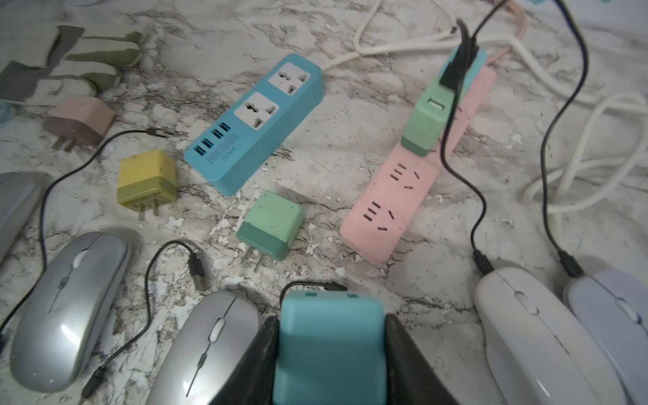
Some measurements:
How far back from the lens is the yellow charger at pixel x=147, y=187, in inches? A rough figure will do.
Roughly 8 inches.
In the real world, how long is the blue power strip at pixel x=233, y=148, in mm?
156 millimetres or so.
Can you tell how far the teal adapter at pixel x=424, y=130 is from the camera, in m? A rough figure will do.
The teal adapter at pixel x=424, y=130 sits about 0.18 metres away.
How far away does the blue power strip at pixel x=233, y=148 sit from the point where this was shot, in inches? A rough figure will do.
It's 8 inches away.
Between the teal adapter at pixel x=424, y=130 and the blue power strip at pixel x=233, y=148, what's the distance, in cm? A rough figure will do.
Approximately 16 centimetres.
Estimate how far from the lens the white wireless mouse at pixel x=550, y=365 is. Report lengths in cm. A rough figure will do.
Looks like 15 centimetres.
